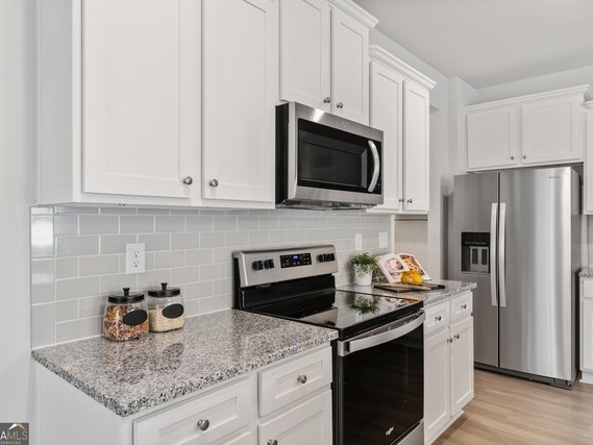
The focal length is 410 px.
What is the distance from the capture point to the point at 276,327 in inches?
63.5

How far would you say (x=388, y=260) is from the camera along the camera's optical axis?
278cm

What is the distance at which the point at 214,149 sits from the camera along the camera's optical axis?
151cm

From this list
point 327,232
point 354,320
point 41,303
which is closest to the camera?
point 41,303

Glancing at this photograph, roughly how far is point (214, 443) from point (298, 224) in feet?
4.55

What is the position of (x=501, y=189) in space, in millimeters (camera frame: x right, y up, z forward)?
(1765, 287, 3549)

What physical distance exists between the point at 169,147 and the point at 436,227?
3.29m

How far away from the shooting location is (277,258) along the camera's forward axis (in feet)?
6.89

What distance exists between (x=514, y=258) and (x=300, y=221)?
2151mm

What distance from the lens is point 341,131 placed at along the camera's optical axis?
6.59 ft

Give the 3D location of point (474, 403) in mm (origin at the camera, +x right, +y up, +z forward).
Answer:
(1313, -1336, 3041)

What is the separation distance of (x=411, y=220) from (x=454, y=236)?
118 centimetres

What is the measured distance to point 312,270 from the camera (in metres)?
2.30

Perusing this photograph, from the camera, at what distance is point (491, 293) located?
3590mm

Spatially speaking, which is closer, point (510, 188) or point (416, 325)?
point (416, 325)

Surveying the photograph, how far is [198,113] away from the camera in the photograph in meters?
1.47

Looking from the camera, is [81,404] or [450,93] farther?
[450,93]

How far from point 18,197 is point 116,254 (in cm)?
37

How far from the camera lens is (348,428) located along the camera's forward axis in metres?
1.61

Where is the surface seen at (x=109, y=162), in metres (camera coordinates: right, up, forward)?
(-0.55, 0.18, 1.22)

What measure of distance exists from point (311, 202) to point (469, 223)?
7.71 ft

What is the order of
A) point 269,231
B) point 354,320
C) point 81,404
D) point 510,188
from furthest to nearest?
point 510,188 > point 269,231 > point 354,320 > point 81,404

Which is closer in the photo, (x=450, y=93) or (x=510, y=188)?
(x=510, y=188)
